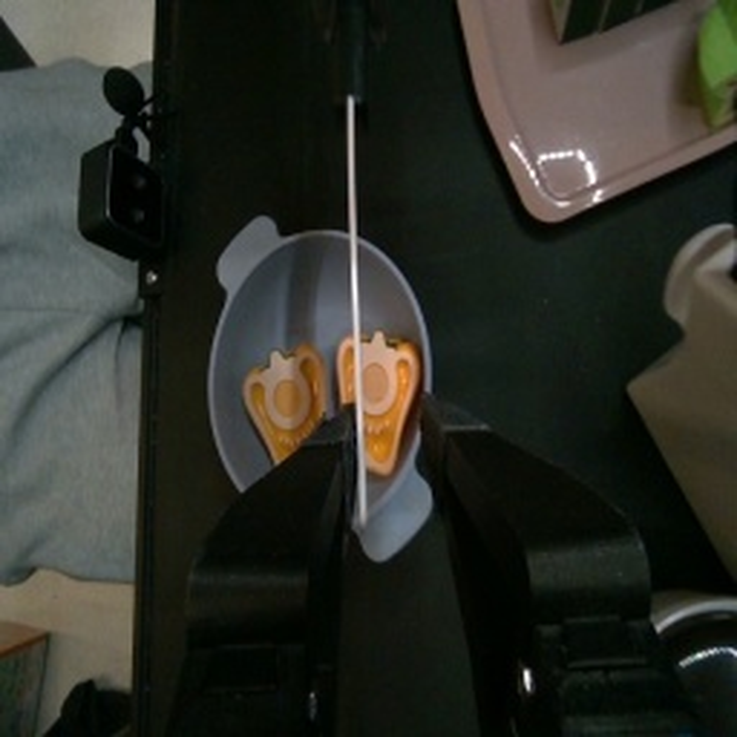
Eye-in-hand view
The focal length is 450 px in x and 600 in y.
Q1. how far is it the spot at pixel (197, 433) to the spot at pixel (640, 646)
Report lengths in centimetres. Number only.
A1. 25.9

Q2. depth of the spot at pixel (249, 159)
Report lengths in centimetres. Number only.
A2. 30.5

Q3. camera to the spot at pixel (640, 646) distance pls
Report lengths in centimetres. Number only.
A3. 7.1

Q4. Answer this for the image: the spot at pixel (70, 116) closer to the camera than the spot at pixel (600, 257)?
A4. Nope.

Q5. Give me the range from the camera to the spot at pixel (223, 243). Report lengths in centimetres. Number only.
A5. 29.9

